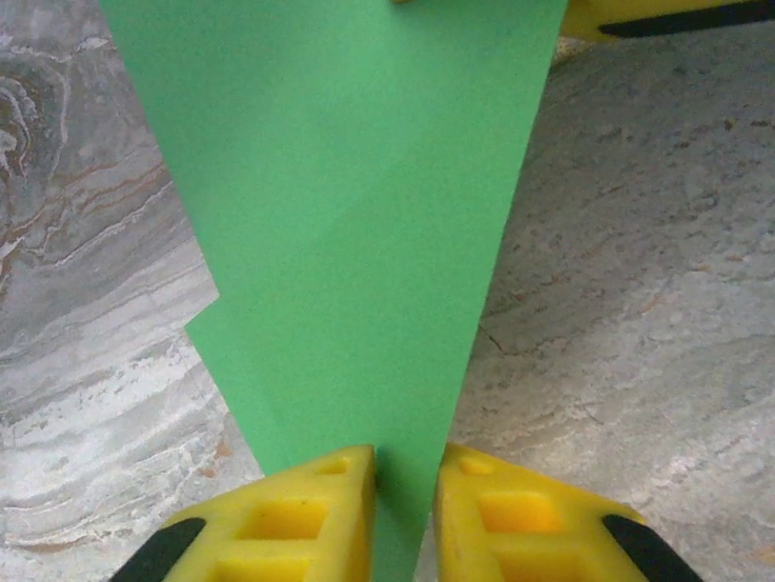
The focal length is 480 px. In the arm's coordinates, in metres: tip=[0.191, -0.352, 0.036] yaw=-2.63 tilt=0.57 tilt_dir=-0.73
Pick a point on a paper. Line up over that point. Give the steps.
Paper: pixel (351, 218)
Going straight down, the gripper lands at: (400, 470)
Offset right in the image ≈ -0.010 m
Offset up in the image ≈ 0.050 m
Image right, in the arm's axes = (cos(yaw), sin(yaw)) = (cos(-2.63), sin(-2.63)) = (-0.872, -0.490)
Image up, in the arm's axes = (-sin(yaw), cos(yaw)) = (0.490, -0.872)
Move = offset right · image right + offset up · image up = -0.010 · (-0.872, -0.490) + 0.050 · (0.490, -0.872) = (0.033, -0.039) m
Target = tip + move = (0.191, -0.352) + (0.033, -0.039) = (0.224, -0.391) m
Distance to move = √(0.033² + (-0.039)²) = 0.051 m
Lined up to begin with (within 0.02 m)? 0.051 ≥ 0.02, so no
